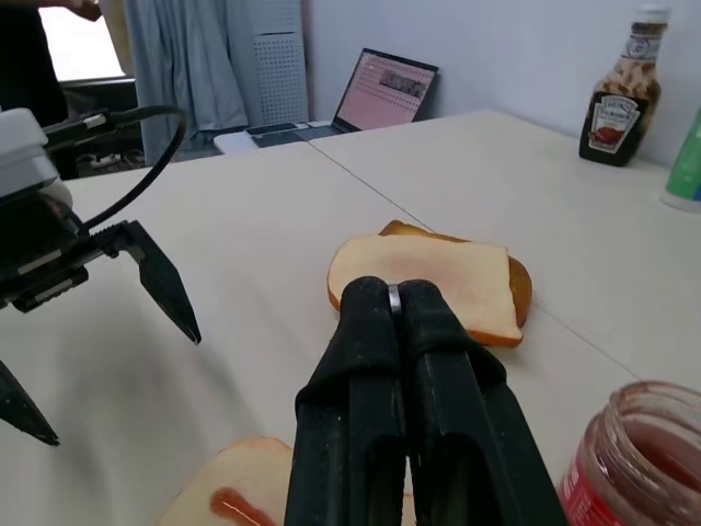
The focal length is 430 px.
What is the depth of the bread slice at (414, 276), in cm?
32.2
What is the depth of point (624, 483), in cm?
15.0
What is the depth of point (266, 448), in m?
0.22
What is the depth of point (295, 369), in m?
0.28
